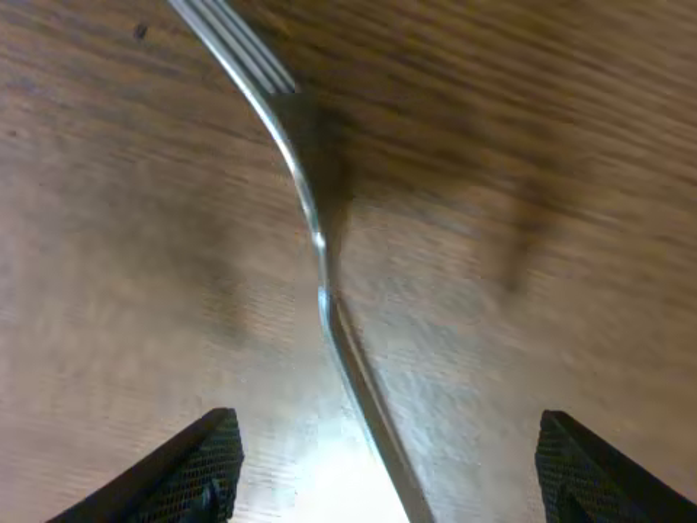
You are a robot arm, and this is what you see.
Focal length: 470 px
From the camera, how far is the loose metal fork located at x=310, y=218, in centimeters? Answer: 10.8
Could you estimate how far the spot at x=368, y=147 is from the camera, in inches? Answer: 4.1
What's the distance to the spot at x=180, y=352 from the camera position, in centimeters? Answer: 11.7
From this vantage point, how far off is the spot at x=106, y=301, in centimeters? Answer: 11.2
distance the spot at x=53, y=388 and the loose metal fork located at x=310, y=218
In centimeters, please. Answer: 7.5
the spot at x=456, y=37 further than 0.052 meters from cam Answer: Yes
